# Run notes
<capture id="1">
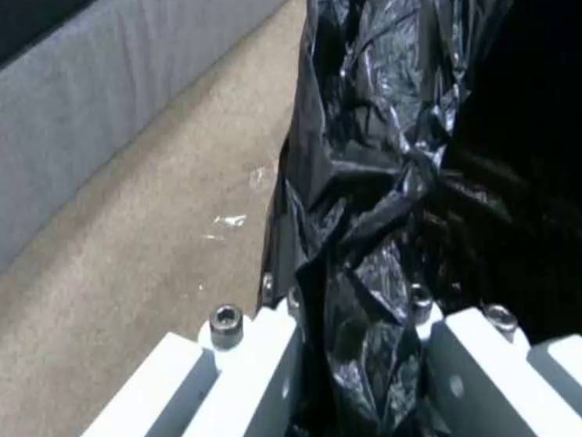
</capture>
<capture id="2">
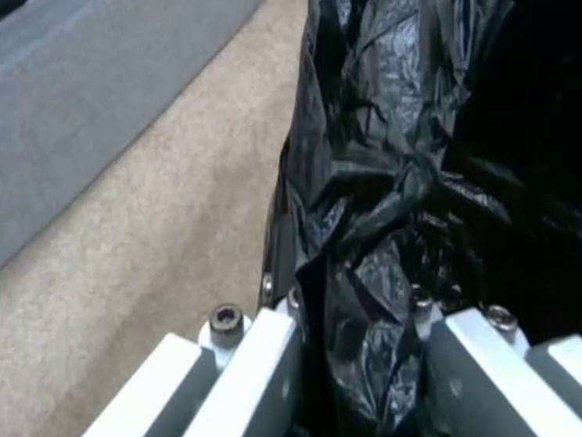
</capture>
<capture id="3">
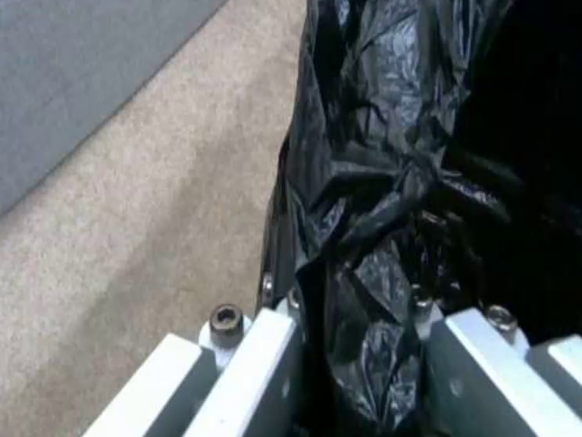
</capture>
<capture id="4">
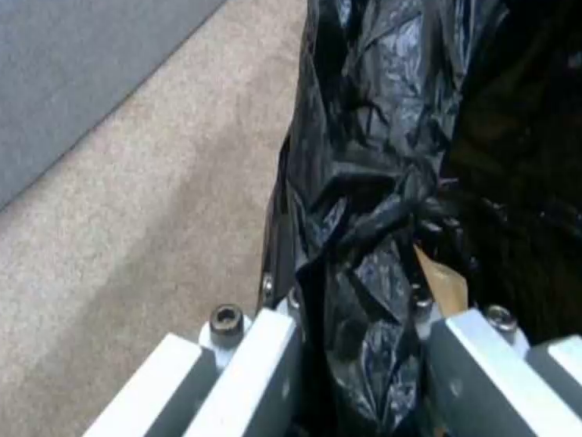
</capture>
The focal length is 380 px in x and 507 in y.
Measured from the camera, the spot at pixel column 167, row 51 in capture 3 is 0.573 m away.
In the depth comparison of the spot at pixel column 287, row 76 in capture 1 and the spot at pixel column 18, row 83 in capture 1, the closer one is the spot at pixel column 18, row 83 in capture 1.
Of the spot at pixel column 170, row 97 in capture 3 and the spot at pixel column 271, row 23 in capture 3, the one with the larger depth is the spot at pixel column 271, row 23 in capture 3.
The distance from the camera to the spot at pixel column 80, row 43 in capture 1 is 0.407 m.
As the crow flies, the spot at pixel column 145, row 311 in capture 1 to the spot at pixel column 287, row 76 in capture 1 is 0.406 m.
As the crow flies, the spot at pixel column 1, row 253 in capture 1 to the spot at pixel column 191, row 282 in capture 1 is 0.204 m.
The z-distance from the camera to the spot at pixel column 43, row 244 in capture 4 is 0.437 m.
